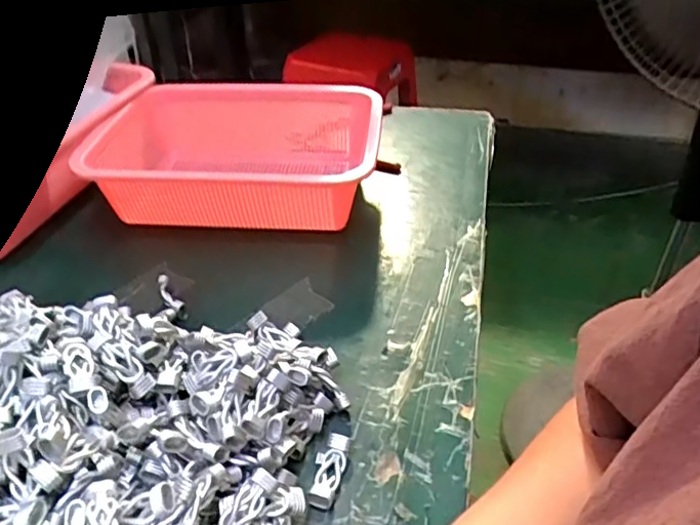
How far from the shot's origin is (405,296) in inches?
19.07

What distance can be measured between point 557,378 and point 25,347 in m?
1.235

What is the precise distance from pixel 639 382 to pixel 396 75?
143.8cm

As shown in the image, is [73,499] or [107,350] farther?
[107,350]

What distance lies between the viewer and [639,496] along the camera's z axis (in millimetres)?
209

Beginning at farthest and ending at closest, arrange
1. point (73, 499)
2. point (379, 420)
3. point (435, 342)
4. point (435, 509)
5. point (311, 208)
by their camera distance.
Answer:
point (311, 208) > point (435, 342) > point (379, 420) > point (435, 509) > point (73, 499)

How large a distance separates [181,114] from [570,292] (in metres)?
1.236

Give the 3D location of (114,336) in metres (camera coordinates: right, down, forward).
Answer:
(-0.142, 0.045, 0.365)

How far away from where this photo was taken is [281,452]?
0.350m

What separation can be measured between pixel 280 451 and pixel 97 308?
0.148m

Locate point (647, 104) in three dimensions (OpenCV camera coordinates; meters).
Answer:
(1.149, -0.612, 2.340)

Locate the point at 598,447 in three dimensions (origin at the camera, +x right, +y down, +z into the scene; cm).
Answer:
(11.1, 8.3, 27.1)

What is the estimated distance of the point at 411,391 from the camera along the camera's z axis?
0.410 m

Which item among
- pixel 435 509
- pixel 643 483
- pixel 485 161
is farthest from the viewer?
pixel 485 161

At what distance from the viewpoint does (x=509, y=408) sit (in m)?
1.270

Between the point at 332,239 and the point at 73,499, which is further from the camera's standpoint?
the point at 332,239

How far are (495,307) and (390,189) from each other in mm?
970

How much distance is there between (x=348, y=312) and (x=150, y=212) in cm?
20.8

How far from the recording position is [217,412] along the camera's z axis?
0.347m

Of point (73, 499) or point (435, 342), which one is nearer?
point (73, 499)

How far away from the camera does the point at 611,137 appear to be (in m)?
2.440

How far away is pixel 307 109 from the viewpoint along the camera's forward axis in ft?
2.028

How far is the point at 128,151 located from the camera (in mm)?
612
